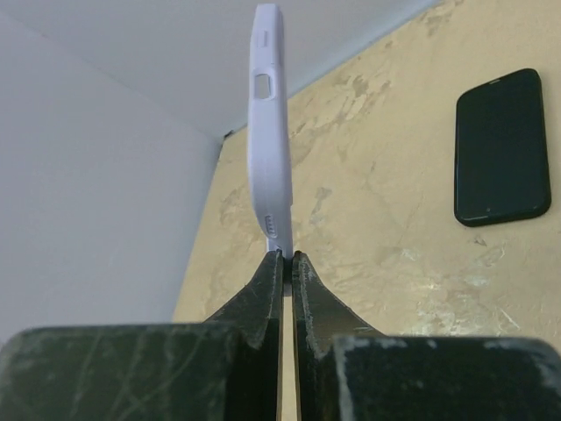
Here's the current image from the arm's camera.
Question: Depth comparison between the case located at (x=270, y=132) and the spot at pixel (x=384, y=32): which is farther?
Answer: spot at pixel (x=384, y=32)

Question: Depth of the spot at pixel (x=481, y=123) from the viewer in inches? Just the number.
Answer: 14.0

Question: Depth of the spot at pixel (x=507, y=311) from the viewer in inches? Just the number.
Answer: 11.1

Question: Find the depth of the spot at pixel (x=453, y=135). (in inches) Just the number.
Answer: 15.3

